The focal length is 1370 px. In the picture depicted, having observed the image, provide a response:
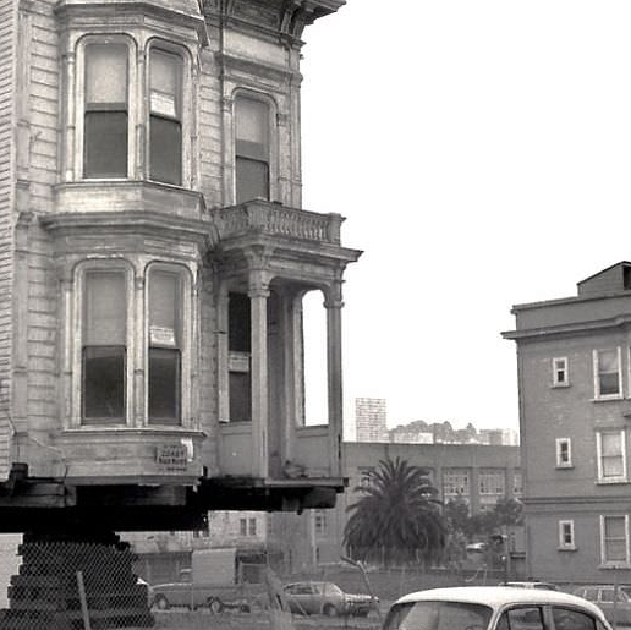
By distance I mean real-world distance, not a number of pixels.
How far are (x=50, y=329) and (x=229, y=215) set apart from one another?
3855 millimetres

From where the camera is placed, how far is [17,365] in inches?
825

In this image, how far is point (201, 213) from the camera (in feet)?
73.4

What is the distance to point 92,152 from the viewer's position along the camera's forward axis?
2184cm

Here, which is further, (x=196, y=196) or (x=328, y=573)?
(x=328, y=573)

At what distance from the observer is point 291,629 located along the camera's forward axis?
16.9 metres

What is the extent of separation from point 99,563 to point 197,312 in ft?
14.5

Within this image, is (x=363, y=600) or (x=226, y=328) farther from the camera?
(x=363, y=600)

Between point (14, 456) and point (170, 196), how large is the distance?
481cm

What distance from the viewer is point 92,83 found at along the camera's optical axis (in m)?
21.9

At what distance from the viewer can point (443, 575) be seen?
51.7m

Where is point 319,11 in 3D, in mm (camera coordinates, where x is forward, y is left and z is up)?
(25908, -78, 5728)

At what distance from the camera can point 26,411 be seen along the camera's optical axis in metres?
20.9

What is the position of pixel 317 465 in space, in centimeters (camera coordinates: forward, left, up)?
(2409, -3, -266)

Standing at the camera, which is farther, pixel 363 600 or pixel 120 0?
pixel 363 600

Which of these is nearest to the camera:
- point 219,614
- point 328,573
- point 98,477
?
point 98,477

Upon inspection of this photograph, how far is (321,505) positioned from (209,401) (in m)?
2.89

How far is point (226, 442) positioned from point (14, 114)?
6.48m

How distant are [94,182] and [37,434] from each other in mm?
4055

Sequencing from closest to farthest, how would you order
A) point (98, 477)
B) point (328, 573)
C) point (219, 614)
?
point (98, 477) → point (219, 614) → point (328, 573)

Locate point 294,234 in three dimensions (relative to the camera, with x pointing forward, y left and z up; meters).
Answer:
(23.29, 0.37, 1.37)

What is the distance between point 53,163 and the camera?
21759 mm

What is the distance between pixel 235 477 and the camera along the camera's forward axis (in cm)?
2287
